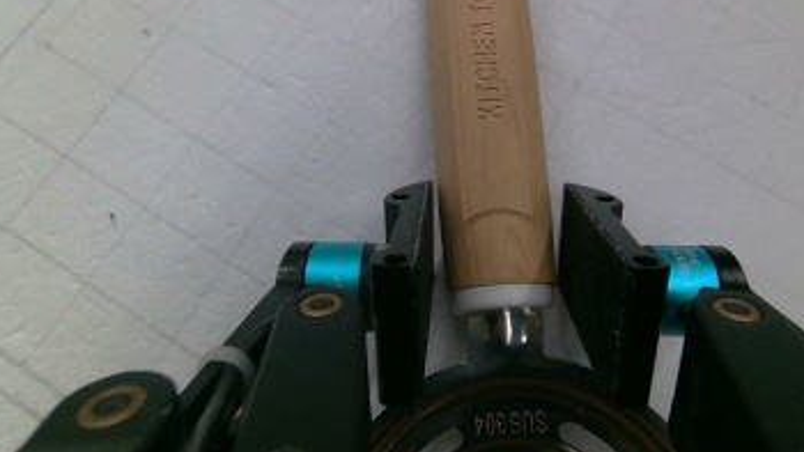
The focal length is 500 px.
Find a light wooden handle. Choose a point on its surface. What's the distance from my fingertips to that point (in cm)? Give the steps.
Where the fingertips would meet: at (493, 235), depth ~ 11.4 cm
Light wooden handle: at (492, 177), depth ~ 8.7 cm
Ahead = object depth - fingertip depth = 8.7 - 11.4 = -2.7 cm
Right of the fingertips ~ -0.2 cm
Down from the fingertips ~ -1.2 cm
Distance = sqrt(ahead**2 + right**2 + down**2) = sqrt((-2.7)**2 + (-0.2)**2 + (-1.2)**2) = 3.0 cm
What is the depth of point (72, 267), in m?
0.108
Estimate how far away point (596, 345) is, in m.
0.079
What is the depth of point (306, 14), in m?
0.125
